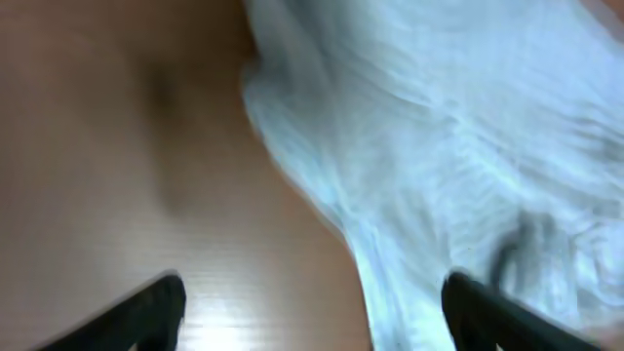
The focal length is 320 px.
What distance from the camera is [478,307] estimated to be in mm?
76

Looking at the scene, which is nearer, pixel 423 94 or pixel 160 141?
pixel 160 141

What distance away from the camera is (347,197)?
19.6 centimetres

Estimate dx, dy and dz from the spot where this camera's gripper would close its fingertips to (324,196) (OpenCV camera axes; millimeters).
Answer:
(7, -21, 96)

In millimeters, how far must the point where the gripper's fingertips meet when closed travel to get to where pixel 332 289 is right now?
115

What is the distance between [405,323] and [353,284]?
5.5cm

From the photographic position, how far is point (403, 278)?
0.219 metres

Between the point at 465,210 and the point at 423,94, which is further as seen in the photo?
the point at 465,210

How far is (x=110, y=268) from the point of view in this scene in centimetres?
15.9

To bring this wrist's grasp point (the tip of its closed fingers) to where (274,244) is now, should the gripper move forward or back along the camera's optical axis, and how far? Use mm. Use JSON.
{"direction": "forward", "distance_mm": 91}

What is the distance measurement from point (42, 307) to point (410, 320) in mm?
218

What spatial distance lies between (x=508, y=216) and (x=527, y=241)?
0.033m

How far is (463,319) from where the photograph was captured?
0.273 feet

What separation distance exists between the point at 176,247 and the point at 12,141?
8.6cm

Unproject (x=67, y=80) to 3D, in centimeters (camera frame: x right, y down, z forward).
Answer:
(-11.3, -4.3, 14.3)

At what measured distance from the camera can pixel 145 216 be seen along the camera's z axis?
16.1 cm

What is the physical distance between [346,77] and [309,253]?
10.8cm

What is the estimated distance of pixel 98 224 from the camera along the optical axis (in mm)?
155

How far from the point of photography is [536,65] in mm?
233

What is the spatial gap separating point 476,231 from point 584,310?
6.41 inches

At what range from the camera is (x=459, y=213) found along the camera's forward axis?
0.227 m

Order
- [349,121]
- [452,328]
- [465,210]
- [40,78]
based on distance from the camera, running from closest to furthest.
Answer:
[452,328], [40,78], [349,121], [465,210]

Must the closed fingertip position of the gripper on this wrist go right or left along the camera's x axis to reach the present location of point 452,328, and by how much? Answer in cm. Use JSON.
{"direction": "right", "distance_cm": 4.0}

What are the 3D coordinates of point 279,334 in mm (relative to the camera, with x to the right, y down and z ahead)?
(-22, 98, 195)

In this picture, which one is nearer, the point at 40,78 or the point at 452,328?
the point at 452,328

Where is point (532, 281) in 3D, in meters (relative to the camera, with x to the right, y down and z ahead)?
(0.182, 0.088, 0.261)

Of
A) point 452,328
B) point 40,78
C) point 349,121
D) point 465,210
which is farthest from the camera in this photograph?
point 465,210
